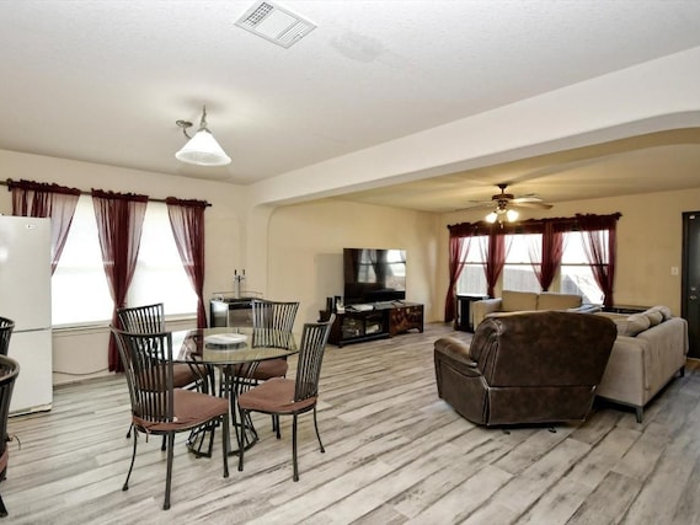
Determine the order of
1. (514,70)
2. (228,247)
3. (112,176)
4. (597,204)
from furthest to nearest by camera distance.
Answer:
(597,204)
(228,247)
(112,176)
(514,70)

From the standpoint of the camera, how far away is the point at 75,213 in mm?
4357

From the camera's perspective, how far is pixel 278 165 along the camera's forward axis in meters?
4.61

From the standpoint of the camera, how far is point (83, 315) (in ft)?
14.4

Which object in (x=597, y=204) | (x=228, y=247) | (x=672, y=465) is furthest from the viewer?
(x=597, y=204)

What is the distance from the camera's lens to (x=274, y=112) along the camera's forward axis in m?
3.00

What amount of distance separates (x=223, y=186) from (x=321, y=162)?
185cm

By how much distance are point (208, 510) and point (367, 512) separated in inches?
35.6

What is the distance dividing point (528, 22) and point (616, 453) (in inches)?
120

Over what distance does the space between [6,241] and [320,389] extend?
329 centimetres

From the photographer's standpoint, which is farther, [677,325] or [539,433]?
[677,325]

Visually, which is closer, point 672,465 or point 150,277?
point 672,465

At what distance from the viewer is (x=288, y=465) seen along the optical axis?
8.82 feet

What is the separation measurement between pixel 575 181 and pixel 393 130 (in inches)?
132

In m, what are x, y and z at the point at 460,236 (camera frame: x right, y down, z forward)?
(2.40, -0.56, 8.52)

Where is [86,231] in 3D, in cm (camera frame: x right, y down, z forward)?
(-312, -36, 443)

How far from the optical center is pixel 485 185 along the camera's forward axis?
222 inches

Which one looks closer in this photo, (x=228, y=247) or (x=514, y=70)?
(x=514, y=70)

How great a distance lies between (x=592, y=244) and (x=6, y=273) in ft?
26.5

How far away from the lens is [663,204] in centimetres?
626

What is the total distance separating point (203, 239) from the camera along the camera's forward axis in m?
5.27

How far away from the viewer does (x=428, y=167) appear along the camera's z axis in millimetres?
3426

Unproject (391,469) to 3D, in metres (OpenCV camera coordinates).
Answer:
(0.28, 1.42, 2.67)
